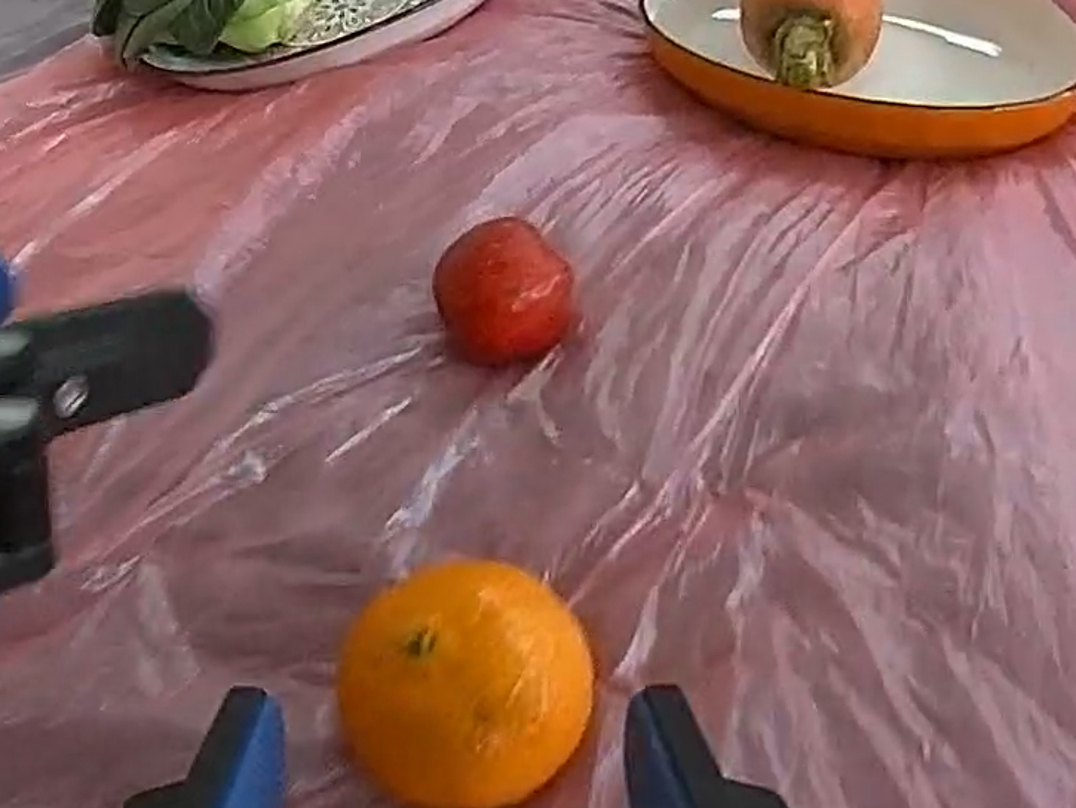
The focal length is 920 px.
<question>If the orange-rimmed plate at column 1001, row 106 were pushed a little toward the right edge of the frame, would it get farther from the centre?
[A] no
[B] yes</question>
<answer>B</answer>
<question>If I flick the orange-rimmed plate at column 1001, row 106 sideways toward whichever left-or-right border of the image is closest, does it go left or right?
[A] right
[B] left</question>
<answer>A</answer>
